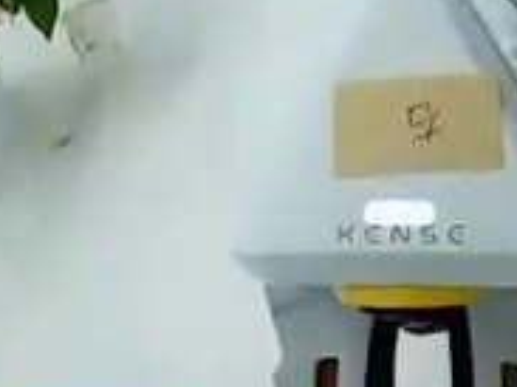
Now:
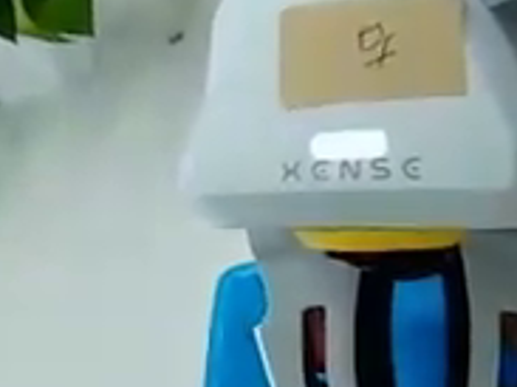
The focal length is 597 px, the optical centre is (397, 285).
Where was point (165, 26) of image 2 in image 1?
[55, 129]
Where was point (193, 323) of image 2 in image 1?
out of view
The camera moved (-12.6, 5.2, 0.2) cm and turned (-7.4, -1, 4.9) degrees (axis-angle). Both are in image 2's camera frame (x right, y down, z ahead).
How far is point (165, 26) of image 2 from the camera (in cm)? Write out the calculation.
Match in image 1: (55, 129)
Lens distortion: too large to triangulate
Estimated depth ≈ 50.7 cm
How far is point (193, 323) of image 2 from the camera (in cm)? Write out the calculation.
Match in image 1: out of view, so can't triangulate
Estimated depth ≈ 29.4 cm
